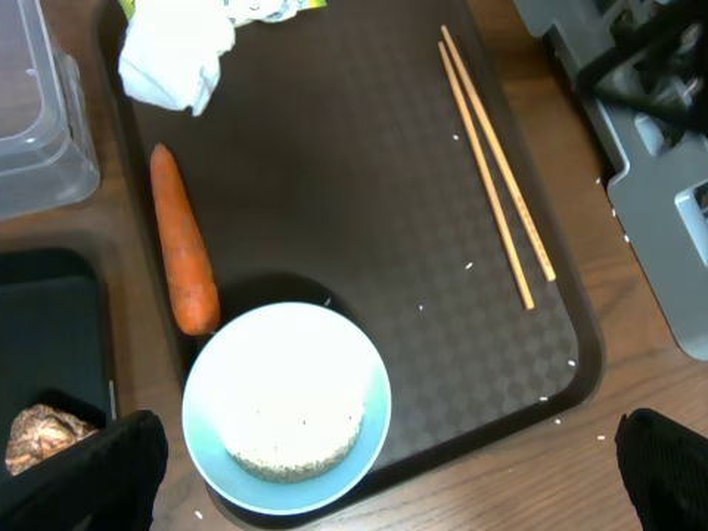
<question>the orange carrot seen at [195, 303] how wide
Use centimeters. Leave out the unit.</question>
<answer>2.4</answer>
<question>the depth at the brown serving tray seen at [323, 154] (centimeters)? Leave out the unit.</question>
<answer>37.2</answer>
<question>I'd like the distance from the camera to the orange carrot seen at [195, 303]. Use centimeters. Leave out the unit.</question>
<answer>30.1</answer>
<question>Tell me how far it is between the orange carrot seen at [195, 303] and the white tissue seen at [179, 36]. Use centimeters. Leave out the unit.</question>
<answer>19.6</answer>
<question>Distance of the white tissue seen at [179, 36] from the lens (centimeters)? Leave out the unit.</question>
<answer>34.3</answer>
